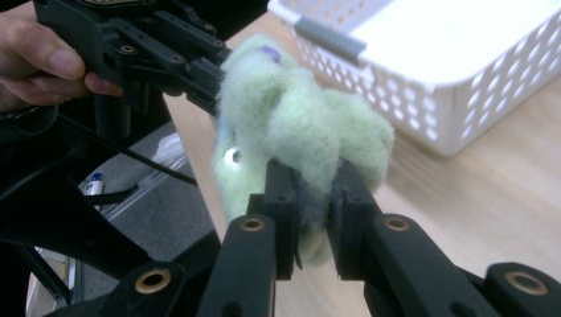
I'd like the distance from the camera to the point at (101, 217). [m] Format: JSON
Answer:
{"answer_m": 0.42}
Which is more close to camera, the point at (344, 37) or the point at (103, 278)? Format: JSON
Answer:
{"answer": "point at (344, 37)"}
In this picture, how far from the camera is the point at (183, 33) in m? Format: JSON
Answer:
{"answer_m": 0.18}
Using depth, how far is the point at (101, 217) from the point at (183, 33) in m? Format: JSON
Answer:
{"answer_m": 0.35}
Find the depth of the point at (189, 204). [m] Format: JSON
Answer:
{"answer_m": 1.19}
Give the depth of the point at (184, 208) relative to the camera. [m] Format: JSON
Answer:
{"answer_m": 1.19}
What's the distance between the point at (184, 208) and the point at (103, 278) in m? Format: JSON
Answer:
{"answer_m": 0.42}
